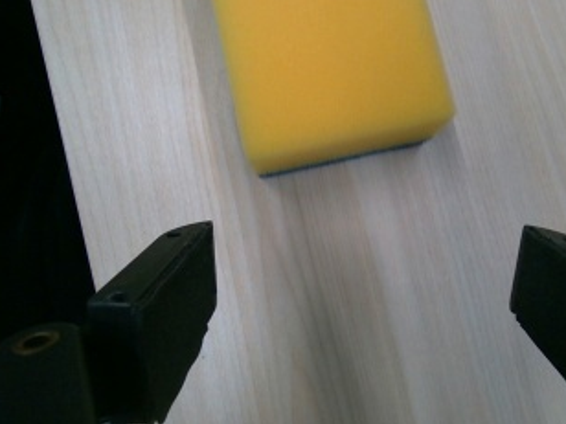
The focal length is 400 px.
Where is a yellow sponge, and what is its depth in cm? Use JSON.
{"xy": [340, 87], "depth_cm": 12.7}
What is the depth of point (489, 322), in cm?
15.9
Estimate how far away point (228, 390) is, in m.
0.153
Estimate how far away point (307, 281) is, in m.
0.157
